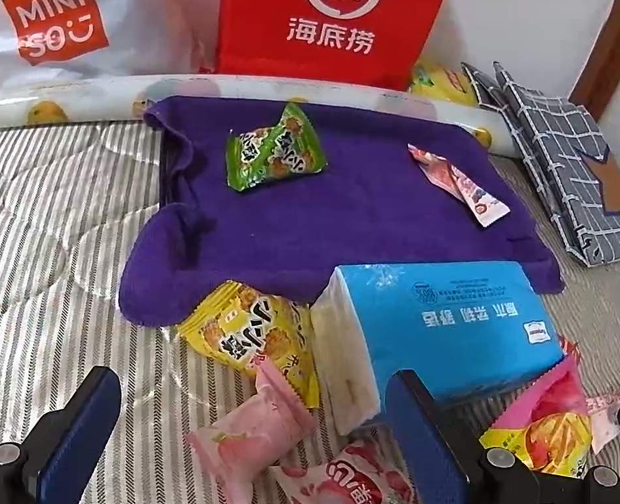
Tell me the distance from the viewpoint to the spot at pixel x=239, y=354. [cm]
~20.8cm
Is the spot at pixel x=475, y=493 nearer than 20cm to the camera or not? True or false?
true
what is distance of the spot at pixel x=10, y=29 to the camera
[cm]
~25.9cm
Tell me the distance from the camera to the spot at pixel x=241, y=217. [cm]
~30.4cm
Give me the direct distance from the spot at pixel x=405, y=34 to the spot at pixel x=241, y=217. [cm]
~29.0cm
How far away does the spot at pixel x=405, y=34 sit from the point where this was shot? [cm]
~40.0cm
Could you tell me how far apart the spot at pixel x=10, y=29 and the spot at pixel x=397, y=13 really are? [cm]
~39.4cm
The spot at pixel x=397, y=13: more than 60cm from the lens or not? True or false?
false
